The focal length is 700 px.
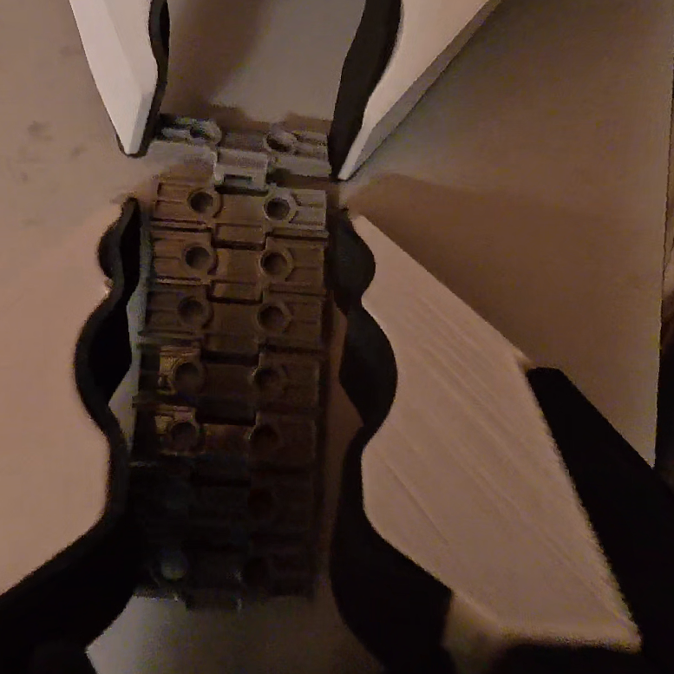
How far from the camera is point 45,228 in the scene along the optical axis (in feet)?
0.471

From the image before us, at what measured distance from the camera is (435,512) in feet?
0.254

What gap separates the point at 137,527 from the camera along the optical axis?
0.132m

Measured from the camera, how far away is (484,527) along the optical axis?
0.076 m

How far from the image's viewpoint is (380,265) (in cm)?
11.7

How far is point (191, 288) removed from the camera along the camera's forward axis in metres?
0.140

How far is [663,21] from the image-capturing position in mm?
178

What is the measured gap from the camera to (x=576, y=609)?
0.230 feet
